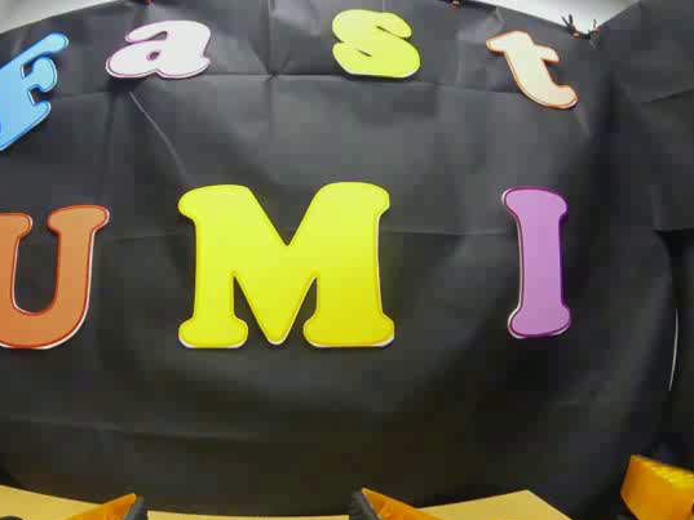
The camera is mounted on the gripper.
**Question:** Work out how far pixel (x=454, y=279) is from pixel (x=476, y=501). Report lengths in inches. Just the number.
**Answer:** 17.6

**Question:** Range to pixel (x=454, y=279)? Report lengths in inches. Just the number.
**Answer:** 26.1

**Question:** depth of pixel (x=166, y=386)
Report lengths in inches. Just the number.
**Answer:** 22.1

**Question:** camera to pixel (x=476, y=501) distance pls
Report lengths in inches. Just the number.
**Answer:** 23.6

**Question:** Roughly how much farther back than pixel (x=299, y=306) is pixel (x=424, y=81)? Report lengths in inches. Just the number.
**Answer:** 6.0

**Question:** Is pixel (x=491, y=182) out past 40 inches from the camera? (yes/no)
**Answer:** No.

